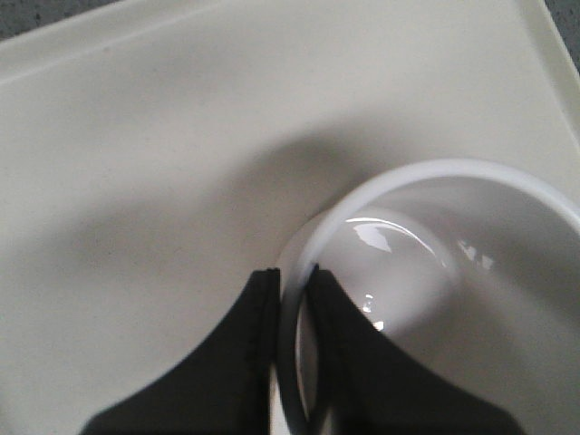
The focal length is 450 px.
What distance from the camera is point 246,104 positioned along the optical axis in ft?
0.611

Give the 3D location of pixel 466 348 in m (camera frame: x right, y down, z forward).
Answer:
(0.063, 0.053, 0.162)

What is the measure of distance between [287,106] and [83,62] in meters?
0.081

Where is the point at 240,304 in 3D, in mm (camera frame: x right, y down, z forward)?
(-10, 22, 93)

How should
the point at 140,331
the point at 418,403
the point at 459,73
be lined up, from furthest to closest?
the point at 459,73 → the point at 140,331 → the point at 418,403

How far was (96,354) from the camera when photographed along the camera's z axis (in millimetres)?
166

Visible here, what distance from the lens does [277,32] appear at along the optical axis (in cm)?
19.2

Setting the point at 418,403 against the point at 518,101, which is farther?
the point at 518,101

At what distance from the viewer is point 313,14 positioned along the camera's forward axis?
0.643 feet

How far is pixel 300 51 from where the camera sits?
19.4cm

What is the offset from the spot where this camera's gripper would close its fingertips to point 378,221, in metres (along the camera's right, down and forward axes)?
(0.033, -0.025, 0.053)

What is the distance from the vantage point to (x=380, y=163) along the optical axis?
198mm

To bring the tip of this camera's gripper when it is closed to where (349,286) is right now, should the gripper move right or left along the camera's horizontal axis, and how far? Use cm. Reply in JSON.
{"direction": "right", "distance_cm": 2.3}

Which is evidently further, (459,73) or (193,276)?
(459,73)

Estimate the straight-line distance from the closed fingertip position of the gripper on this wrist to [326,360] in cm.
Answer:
4.7

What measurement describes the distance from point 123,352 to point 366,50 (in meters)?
0.160

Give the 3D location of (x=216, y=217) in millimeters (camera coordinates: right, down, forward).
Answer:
(-30, 8, 180)

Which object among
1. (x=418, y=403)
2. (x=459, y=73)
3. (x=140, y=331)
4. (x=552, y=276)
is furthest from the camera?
(x=459, y=73)

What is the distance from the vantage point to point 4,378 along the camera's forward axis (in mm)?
159

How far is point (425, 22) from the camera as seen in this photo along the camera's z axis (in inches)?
8.20

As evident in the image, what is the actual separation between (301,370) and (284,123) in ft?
0.378

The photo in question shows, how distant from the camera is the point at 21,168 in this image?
16.5 centimetres

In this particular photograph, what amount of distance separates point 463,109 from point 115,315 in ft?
0.572

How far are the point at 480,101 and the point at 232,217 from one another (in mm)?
129

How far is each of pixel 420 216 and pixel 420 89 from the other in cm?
7.3

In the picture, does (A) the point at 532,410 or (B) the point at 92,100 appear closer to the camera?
(A) the point at 532,410

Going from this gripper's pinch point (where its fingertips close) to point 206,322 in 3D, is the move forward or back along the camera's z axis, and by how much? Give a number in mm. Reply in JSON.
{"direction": "forward", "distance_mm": 60}
